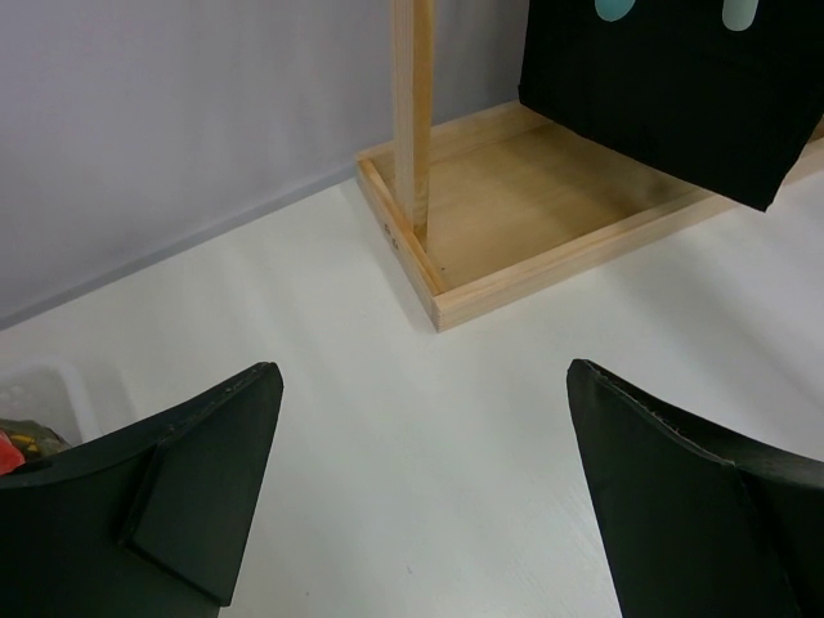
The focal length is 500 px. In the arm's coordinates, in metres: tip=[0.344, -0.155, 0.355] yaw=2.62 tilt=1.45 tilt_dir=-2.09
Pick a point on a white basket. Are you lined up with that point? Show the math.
White basket: pixel (44, 392)
Where the gripper would land if it went straight down: (434, 546)
Offset right in the image ≈ -0.314 m
Offset up in the image ≈ 0.096 m
Image right, in the arm's axes = (cos(yaw), sin(yaw)) = (cos(2.62), sin(2.62)) = (-0.867, 0.498)
Image up, in the arm's axes = (-sin(yaw), cos(yaw)) = (-0.498, -0.867)
Move = offset right * image right + offset up * image up = -0.314 * (-0.867, 0.498) + 0.096 * (-0.498, -0.867) = (0.224, -0.240) m
Target = tip + move = (0.344, -0.155) + (0.224, -0.240) = (0.568, -0.395) m
Distance to move = sqrt(0.224^2 + (-0.240)^2) = 0.328 m
Lined up (within 0.02 m)? 0.328 >= 0.02, so no
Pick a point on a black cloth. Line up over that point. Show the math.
Black cloth: pixel (716, 106)
Where the gripper would land if it went straight down: (434, 546)
Offset right in the image ≈ 0.251 m
Offset up in the image ≈ 0.324 m
Image right, in the arm's axes = (cos(yaw), sin(yaw)) = (cos(2.62), sin(2.62)) = (-0.867, 0.498)
Image up, in the arm's axes = (-sin(yaw), cos(yaw)) = (-0.498, -0.867)
Move = offset right * image right + offset up * image up = 0.251 * (-0.867, 0.498) + 0.324 * (-0.498, -0.867) = (-0.379, -0.156) m
Target = tip + move = (0.344, -0.155) + (-0.379, -0.156) = (-0.035, -0.311) m
Distance to move = sqrt((-0.379)^2 + (-0.156)^2) = 0.410 m
Lined up to begin with (within 0.02 m)? 0.410 >= 0.02, so no
